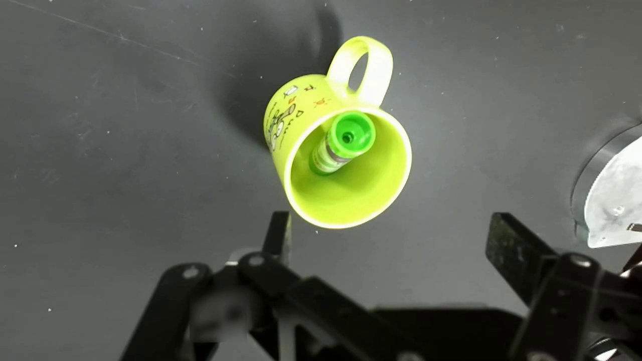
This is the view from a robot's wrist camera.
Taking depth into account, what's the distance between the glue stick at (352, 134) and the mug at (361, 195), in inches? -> Around 2.4 inches.
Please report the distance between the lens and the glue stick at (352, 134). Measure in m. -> Around 0.226 meters.
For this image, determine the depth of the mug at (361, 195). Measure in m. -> Around 0.272 meters.
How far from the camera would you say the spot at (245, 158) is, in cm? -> Around 31.3 centimeters.
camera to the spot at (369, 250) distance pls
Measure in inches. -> Around 15.9 inches.
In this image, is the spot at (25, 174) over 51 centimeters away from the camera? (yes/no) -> No.
